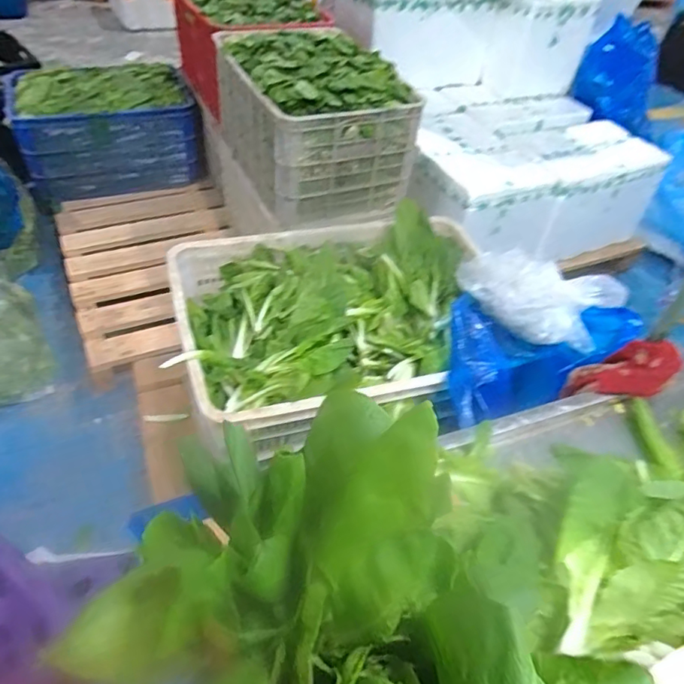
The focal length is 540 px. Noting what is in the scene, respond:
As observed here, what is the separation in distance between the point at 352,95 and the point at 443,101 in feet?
2.506

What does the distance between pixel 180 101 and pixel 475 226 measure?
3.652 ft

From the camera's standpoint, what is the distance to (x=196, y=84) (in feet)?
6.608

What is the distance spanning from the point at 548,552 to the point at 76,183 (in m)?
1.959

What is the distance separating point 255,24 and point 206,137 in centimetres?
44.3

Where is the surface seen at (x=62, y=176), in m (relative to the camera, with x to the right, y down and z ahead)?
(-0.962, -0.571, 1.849)

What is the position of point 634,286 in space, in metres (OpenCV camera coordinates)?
(1.133, -0.217, 2.078)

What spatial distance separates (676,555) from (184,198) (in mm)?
1945

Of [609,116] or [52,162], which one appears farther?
[609,116]

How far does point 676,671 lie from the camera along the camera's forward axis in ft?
1.025

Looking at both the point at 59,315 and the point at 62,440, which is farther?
the point at 59,315

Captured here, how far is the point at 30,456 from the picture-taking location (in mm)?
1402

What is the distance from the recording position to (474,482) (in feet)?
1.875

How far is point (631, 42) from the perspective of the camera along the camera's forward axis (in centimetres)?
204.5

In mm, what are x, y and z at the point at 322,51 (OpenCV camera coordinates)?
(-52, -790, 1459)

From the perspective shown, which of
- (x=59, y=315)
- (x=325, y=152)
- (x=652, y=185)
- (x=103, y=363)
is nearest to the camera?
(x=325, y=152)

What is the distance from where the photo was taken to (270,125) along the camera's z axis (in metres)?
1.285

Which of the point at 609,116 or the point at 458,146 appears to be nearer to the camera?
the point at 458,146

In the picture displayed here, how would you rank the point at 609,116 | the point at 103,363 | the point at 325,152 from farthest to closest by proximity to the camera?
1. the point at 609,116
2. the point at 103,363
3. the point at 325,152

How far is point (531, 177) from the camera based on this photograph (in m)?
1.664

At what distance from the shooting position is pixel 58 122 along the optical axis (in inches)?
68.61

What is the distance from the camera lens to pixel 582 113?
2.013 metres

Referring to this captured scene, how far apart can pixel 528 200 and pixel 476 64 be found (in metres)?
0.711
